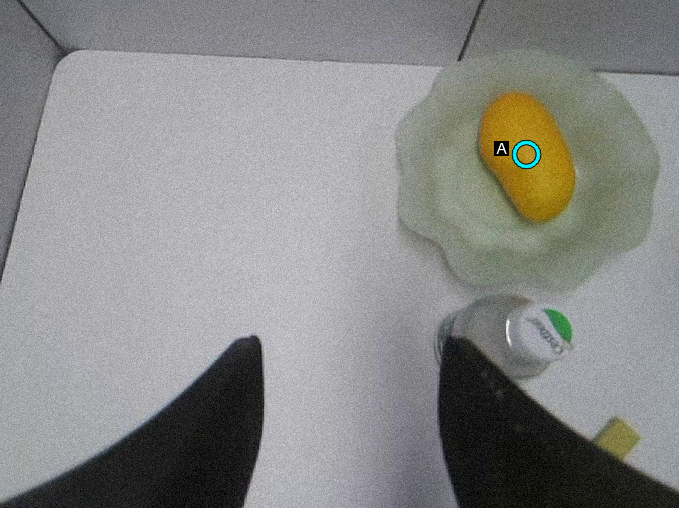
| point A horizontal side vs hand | right |
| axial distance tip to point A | 33 centimeters |
